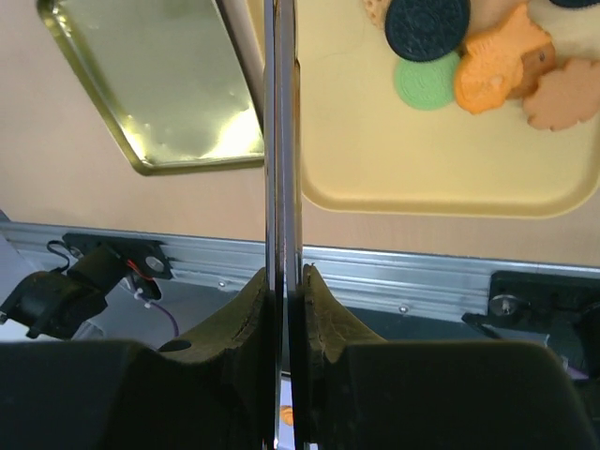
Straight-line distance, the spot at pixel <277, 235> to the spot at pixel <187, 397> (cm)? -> 5.7cm.
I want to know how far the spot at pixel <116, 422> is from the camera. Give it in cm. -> 3.1cm.
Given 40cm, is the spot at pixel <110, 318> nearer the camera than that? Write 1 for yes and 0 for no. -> 0
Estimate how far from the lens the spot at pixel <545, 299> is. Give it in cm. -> 33.5cm.
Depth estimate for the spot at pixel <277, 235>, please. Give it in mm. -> 100mm.
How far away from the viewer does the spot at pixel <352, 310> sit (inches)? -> 17.3in.
